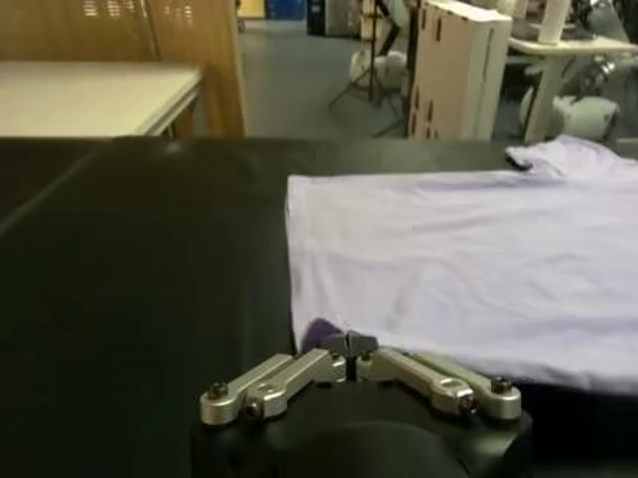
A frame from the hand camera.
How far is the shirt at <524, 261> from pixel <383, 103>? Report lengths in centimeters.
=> 324.1 cm
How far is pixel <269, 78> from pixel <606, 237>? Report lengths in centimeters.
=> 406.2 cm
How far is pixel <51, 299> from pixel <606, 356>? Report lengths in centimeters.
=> 47.0 cm
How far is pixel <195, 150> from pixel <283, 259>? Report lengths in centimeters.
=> 31.5 cm
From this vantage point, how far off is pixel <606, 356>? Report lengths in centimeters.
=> 31.5 cm
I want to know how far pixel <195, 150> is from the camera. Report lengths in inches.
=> 26.1 in
